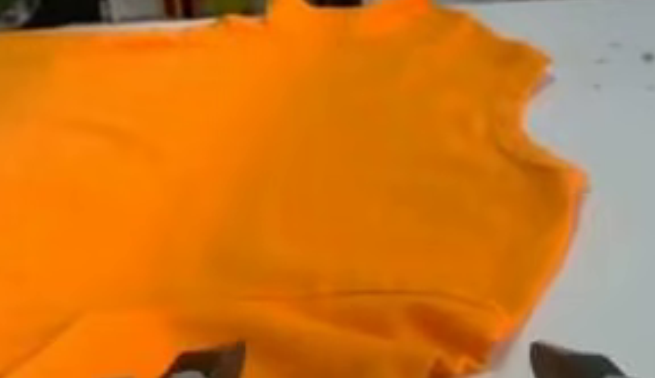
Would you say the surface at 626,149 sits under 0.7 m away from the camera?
yes
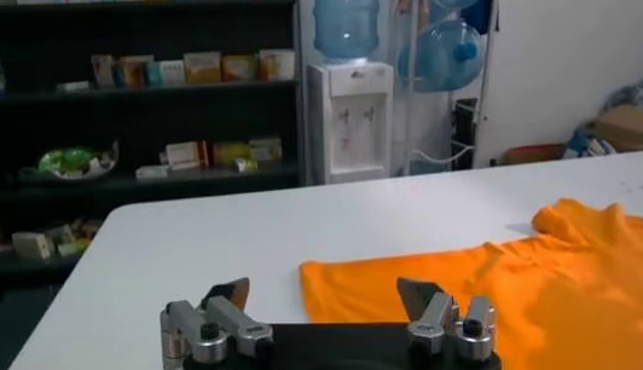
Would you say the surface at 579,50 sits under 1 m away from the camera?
no
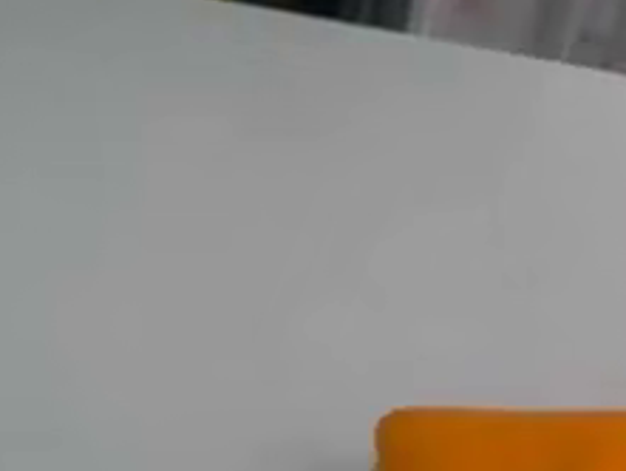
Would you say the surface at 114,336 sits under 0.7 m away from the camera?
yes
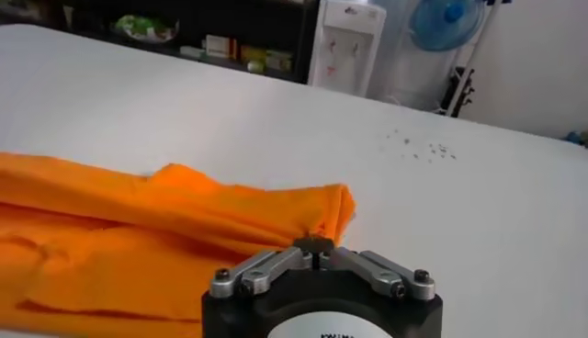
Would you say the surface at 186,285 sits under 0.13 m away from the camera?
no
